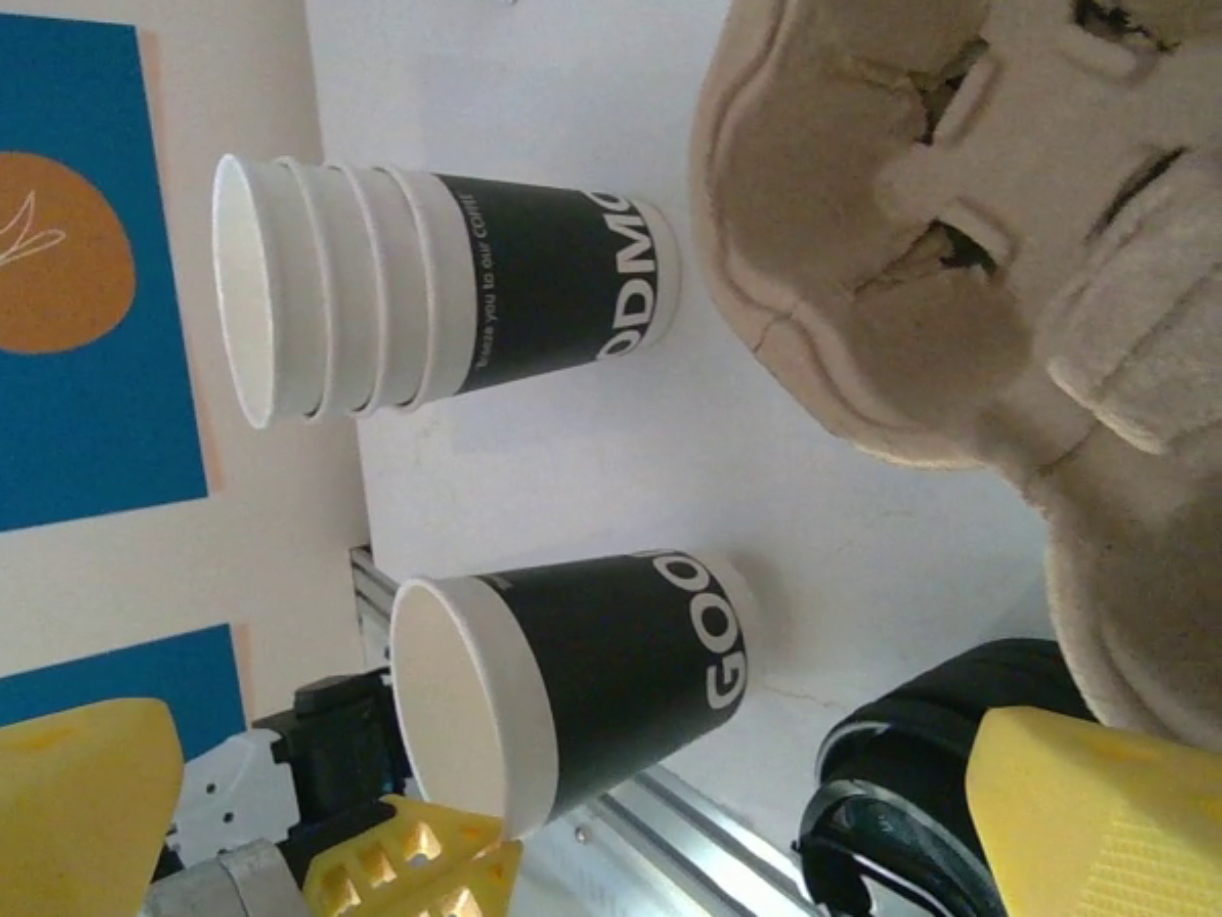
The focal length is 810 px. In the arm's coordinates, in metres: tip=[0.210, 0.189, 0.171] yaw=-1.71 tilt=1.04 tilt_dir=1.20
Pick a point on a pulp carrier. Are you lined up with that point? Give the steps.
Pulp carrier: pixel (936, 207)
Where the gripper would land if lowered vertically: (1206, 506)
Gap right in the picture ≈ -0.046 m
Gap up in the picture ≈ 0.062 m
Picture right, in the arm's axes = (cos(yaw), sin(yaw)) = (cos(-1.71), sin(-1.71)) = (-0.139, -0.990)
Picture up, in the arm's axes = (-sin(yaw), cos(yaw)) = (0.990, -0.139)
Move = gap right × picture right + gap up × picture up = -0.046 × (-0.139, -0.990) + 0.062 × (0.990, -0.139) = (0.068, 0.037) m
New position = tip + move = (0.210, 0.189) + (0.068, 0.037) = (0.278, 0.226) m
Distance to move = √(0.068² + 0.037²) = 0.077 m
Lined up (within 0.02 m)? 0.077 ≥ 0.02, so no
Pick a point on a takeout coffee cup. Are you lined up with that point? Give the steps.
Takeout coffee cup: pixel (568, 688)
Where the gripper would land if lowered vertically: (1206, 506)
Gap right in the picture ≈ -0.101 m
Gap up in the picture ≈ -0.066 m
Picture right, in the arm's axes = (cos(yaw), sin(yaw)) = (cos(-1.71), sin(-1.71)) = (-0.139, -0.990)
Picture up, in the arm's axes = (-sin(yaw), cos(yaw)) = (0.990, -0.139)
Move = gap right × picture right + gap up × picture up = -0.101 × (-0.139, -0.990) + (-0.066) × (0.990, -0.139) = (-0.051, 0.109) m
New position = tip + move = (0.210, 0.189) + (-0.051, 0.109) = (0.159, 0.298) m
Distance to move = √((-0.051)² + 0.109²) = 0.120 m
Lined up (within 0.02 m)? 0.120 ≥ 0.02, so no
